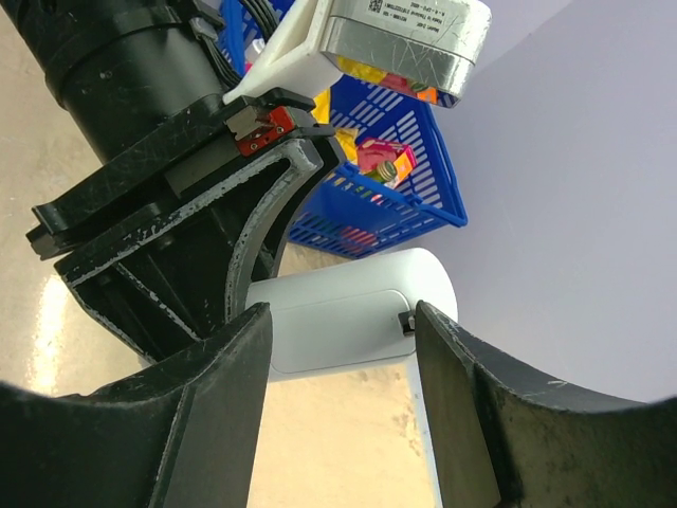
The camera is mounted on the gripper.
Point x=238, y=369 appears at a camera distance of 10.3cm.
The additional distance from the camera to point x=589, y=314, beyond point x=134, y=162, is 43.3cm.
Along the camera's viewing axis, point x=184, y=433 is 7.0cm out.
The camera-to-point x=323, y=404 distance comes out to 55.7cm.
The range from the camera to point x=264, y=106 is 12.7cm.
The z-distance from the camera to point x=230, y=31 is 41.4cm.
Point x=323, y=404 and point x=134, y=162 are 48.6cm apart.
